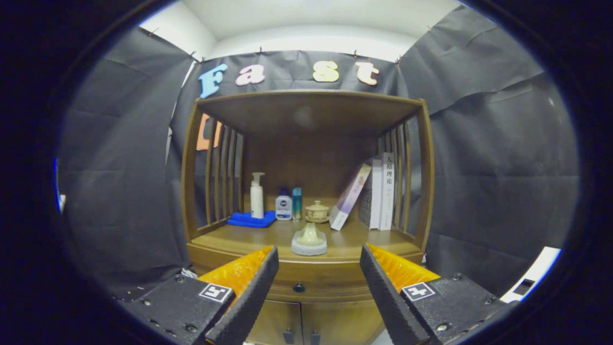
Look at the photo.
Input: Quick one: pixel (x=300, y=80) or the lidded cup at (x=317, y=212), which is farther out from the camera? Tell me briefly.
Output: Pixel (x=300, y=80), I'd say.
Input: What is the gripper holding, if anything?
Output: Nothing
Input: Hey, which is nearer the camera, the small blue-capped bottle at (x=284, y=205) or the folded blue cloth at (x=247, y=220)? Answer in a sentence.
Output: The folded blue cloth is closest.
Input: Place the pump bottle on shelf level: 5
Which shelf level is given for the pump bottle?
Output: Level 5
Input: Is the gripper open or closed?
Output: Open
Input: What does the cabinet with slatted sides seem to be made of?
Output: Wood
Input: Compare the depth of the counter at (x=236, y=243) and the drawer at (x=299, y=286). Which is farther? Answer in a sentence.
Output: The counter, it's more distant.
